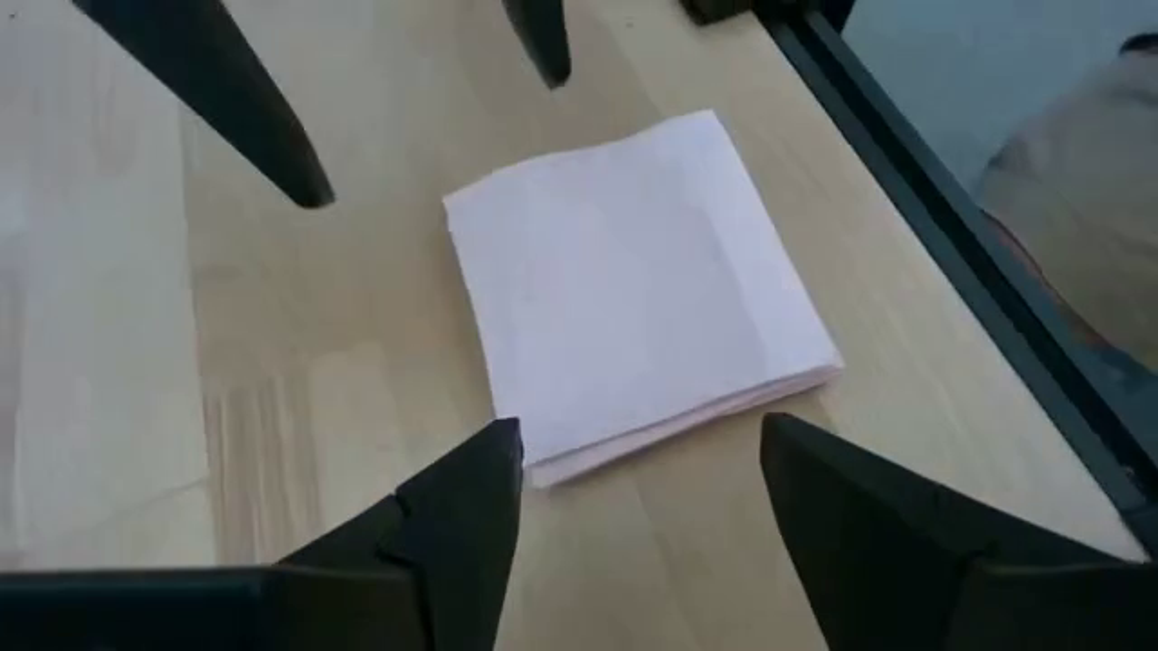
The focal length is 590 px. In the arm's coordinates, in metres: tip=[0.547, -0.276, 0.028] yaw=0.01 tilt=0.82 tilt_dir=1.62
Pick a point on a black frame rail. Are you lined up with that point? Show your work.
Black frame rail: at (941, 235)
Spot straight below the gripper: (636, 448)
Error right in the image ≈ 0.073 m
Error up in the image ≈ 0.049 m
Image right, in the arm's axes = (cos(yaw), sin(yaw)) = (cos(0.01), sin(0.01)) = (1.000, 0.010)
Image up, in the arm's axes = (-sin(yaw), cos(yaw)) = (-0.010, 1.000)
Move = error right * image right + error up * image up = 0.073 * (1.000, 0.010) + 0.049 * (-0.010, 1.000) = (0.073, 0.050) m
New position = tip + move = (0.547, -0.276) + (0.073, 0.050) = (0.620, -0.226) m
Length of the move = sqrt(0.073^2 + 0.050^2) = 0.088 m
Lined up (within 0.02 m)? 0.088 >= 0.02, so no
